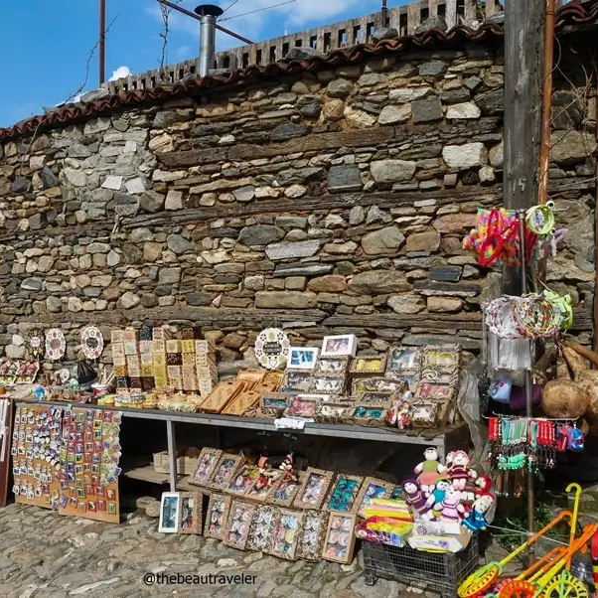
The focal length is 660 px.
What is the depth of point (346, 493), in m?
4.617
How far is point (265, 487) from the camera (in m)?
5.004
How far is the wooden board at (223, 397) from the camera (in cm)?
541.0
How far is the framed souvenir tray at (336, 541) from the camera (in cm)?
442.2
